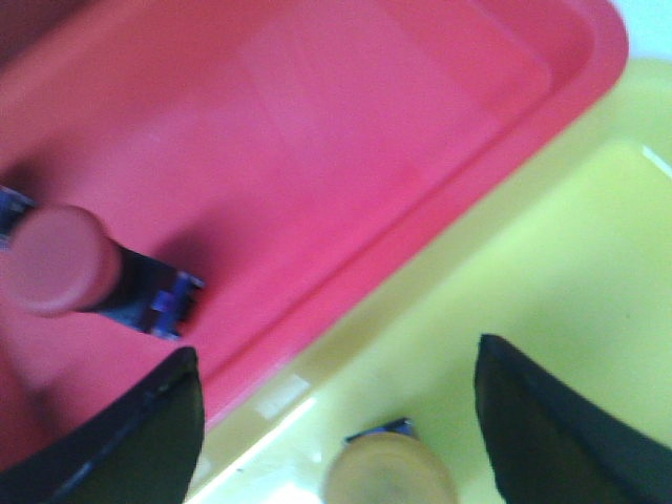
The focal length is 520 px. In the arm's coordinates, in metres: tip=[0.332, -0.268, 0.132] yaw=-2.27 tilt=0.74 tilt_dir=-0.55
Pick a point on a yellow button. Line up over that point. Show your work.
Yellow button: pixel (389, 474)
Where the gripper would land: (384, 409)
Error right in the image ≈ 0.005 m
Error up in the image ≈ -0.020 m
Image right, in the arm's axes = (cos(yaw), sin(yaw)) = (cos(-2.27), sin(-2.27)) = (-0.644, -0.765)
Image up, in the arm's axes = (-sin(yaw), cos(yaw)) = (0.765, -0.644)
Move = error right × image right + error up × image up = 0.005 × (-0.644, -0.765) + (-0.020) × (0.765, -0.644) = (-0.019, 0.009) m
Target = tip + move = (0.332, -0.268) + (-0.019, 0.009) = (0.313, -0.259) m
Length of the move = √((-0.019)² + 0.009²) = 0.021 m
Lined up before the move (within 0.02 m)? 0.021 ≥ 0.02, so no
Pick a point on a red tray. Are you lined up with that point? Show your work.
Red tray: pixel (347, 126)
Where the gripper would land: (384, 409)
Error right in the image ≈ -0.010 m
Error up in the image ≈ 0.134 m
Image right, in the arm's axes = (cos(yaw), sin(yaw)) = (cos(-2.27), sin(-2.27)) = (-0.644, -0.765)
Image up, in the arm's axes = (-sin(yaw), cos(yaw)) = (0.765, -0.644)
Move = error right × image right + error up × image up = -0.010 × (-0.644, -0.765) + 0.134 × (0.765, -0.644) = (0.109, -0.079) m
Target = tip + move = (0.332, -0.268) + (0.109, -0.079) = (0.441, -0.347) m
Length of the move = √(0.109² + (-0.079)²) = 0.135 m
Lined up (within 0.02 m)? 0.135 ≥ 0.02, so no
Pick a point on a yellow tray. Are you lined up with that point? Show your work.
Yellow tray: pixel (567, 264)
Where the gripper would land: (384, 409)
Error right in the image ≈ 0.082 m
Error up in the image ≈ 0.057 m
Image right, in the arm's axes = (cos(yaw), sin(yaw)) = (cos(-2.27), sin(-2.27)) = (-0.644, -0.765)
Image up, in the arm's axes = (-sin(yaw), cos(yaw)) = (0.765, -0.644)
Move = error right × image right + error up × image up = 0.082 × (-0.644, -0.765) + 0.057 × (0.765, -0.644) = (-0.009, -0.099) m
Target = tip + move = (0.332, -0.268) + (-0.009, -0.099) = (0.323, -0.367) m
Length of the move = √((-0.009)² + (-0.099)²) = 0.099 m
Lined up (within 0.02 m)? 0.099 ≥ 0.02, so no
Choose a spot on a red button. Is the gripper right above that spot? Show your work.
Red button: pixel (58, 261)
Where the gripper would land: (384, 409)
Error right in the image ≈ -0.099 m
Error up in the image ≈ 0.046 m
Image right, in the arm's axes = (cos(yaw), sin(yaw)) = (cos(-2.27), sin(-2.27)) = (-0.644, -0.765)
Image up, in the arm's axes = (-sin(yaw), cos(yaw)) = (0.765, -0.644)
Move = error right × image right + error up × image up = -0.099 × (-0.644, -0.765) + 0.046 × (0.765, -0.644) = (0.099, 0.046) m
Target = tip + move = (0.332, -0.268) + (0.099, 0.046) = (0.431, -0.222) m
Length of the move = √(0.099² + 0.046²) = 0.109 m
Lined up (within 0.02 m)? 0.109 ≥ 0.02, so no
